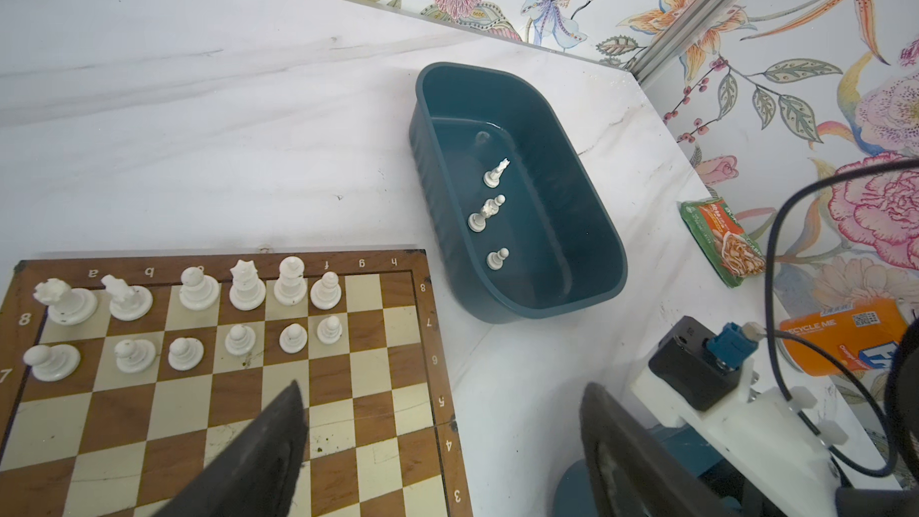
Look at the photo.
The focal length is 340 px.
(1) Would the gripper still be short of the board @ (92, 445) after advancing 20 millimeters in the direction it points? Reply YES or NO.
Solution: YES.
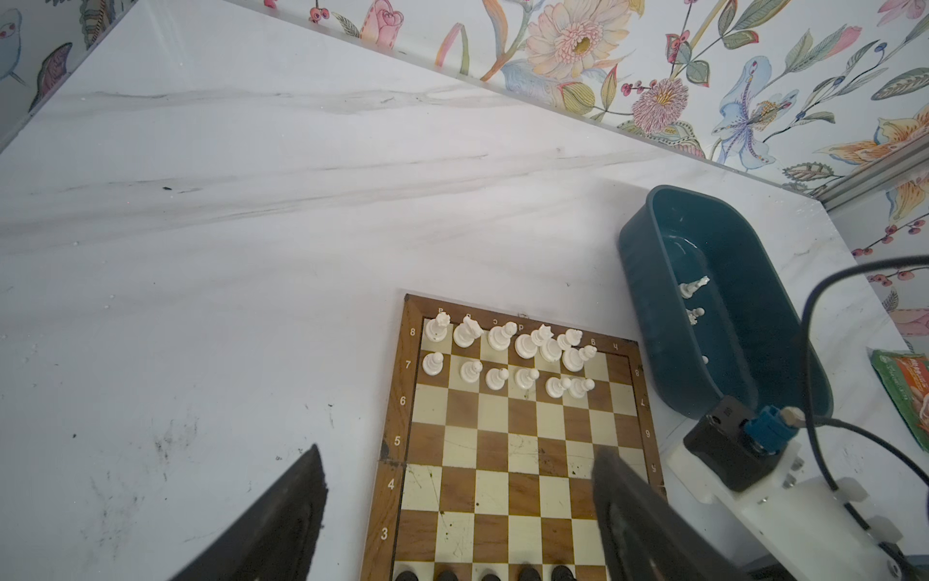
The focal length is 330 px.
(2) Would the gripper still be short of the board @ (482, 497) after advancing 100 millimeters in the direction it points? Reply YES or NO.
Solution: NO.
